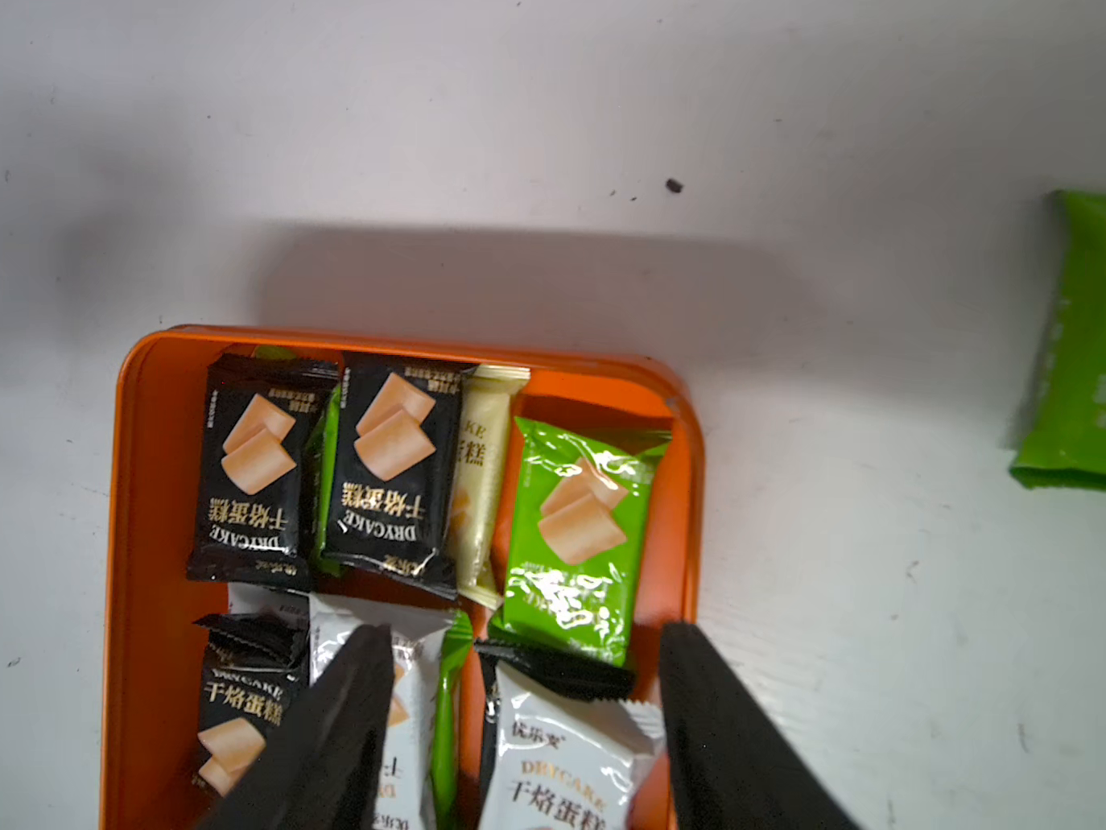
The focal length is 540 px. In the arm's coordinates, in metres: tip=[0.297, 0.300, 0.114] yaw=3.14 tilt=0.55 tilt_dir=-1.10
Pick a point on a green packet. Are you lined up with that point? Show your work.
Green packet: pixel (585, 485)
Going straight down, the gripper lands at: (591, 514)
Error right in the image: about -0.002 m
Error up in the image: about 0.009 m
Image right, in the arm's axes = (cos(yaw), sin(yaw)) = (cos(3.14), sin(3.14)) = (-1.000, 0.002)
Image up, in the arm's axes = (-sin(yaw), cos(yaw)) = (-0.002, -1.000)
Move = error right * image right + error up * image up = -0.002 * (-1.000, 0.002) + 0.009 * (-0.002, -1.000) = (0.002, -0.009) m
New position = tip + move = (0.297, 0.300) + (0.002, -0.009) = (0.299, 0.291) m
Length of the move = sqrt(0.002^2 + (-0.009)^2) = 0.009 m
Lined up (within 0.02 m)? 0.009 < 0.02, so yes
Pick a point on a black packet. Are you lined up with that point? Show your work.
Black packet: pixel (263, 395)
Going straight down, the gripper lands at: (591, 514)
Error right in the image: about -0.113 m
Error up in the image: about 0.035 m
Image right, in the arm's axes = (cos(yaw), sin(yaw)) = (cos(3.14), sin(3.14)) = (-1.000, 0.002)
Image up, in the arm's axes = (-sin(yaw), cos(yaw)) = (-0.002, -1.000)
Move = error right * image right + error up * image up = -0.113 * (-1.000, 0.002) + 0.035 * (-0.002, -1.000) = (0.113, -0.035) m
New position = tip + move = (0.297, 0.300) + (0.113, -0.035) = (0.410, 0.265) m
Length of the move = sqrt(0.113^2 + (-0.035)^2) = 0.118 m
Lined up (within 0.02 m)? 0.118 >= 0.02, so no
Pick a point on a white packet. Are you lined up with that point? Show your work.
White packet: pixel (579, 751)
Going straight down, the gripper lands at: (591, 514)
Error right in the image: about -0.001 m
Error up in the image: about -0.062 m
Image right, in the arm's axes = (cos(yaw), sin(yaw)) = (cos(3.14), sin(3.14)) = (-1.000, 0.002)
Image up, in the arm's axes = (-sin(yaw), cos(yaw)) = (-0.002, -1.000)
Move = error right * image right + error up * image up = -0.001 * (-1.000, 0.002) + (-0.062) * (-0.002, -1.000) = (0.001, 0.062) m
New position = tip + move = (0.297, 0.300) + (0.001, 0.062) = (0.298, 0.362) m
Length of the move = sqrt(0.001^2 + 0.062^2) = 0.062 m
Lined up (within 0.02 m)? 0.062 >= 0.02, so no
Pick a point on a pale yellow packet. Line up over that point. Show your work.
Pale yellow packet: pixel (494, 381)
Going straight down, the gripper lands at: (591, 514)
Error right in the image: about -0.034 m
Error up in the image: about 0.040 m
Image right, in the arm's axes = (cos(yaw), sin(yaw)) = (cos(3.14), sin(3.14)) = (-1.000, 0.002)
Image up, in the arm's axes = (-sin(yaw), cos(yaw)) = (-0.002, -1.000)
Move = error right * image right + error up * image up = -0.034 * (-1.000, 0.002) + 0.040 * (-0.002, -1.000) = (0.034, -0.040) m
New position = tip + move = (0.297, 0.300) + (0.034, -0.040) = (0.331, 0.260) m
Length of the move = sqrt(0.034^2 + (-0.040)^2) = 0.052 m
Lined up already (within 0.02 m)? 0.052 >= 0.02, so no
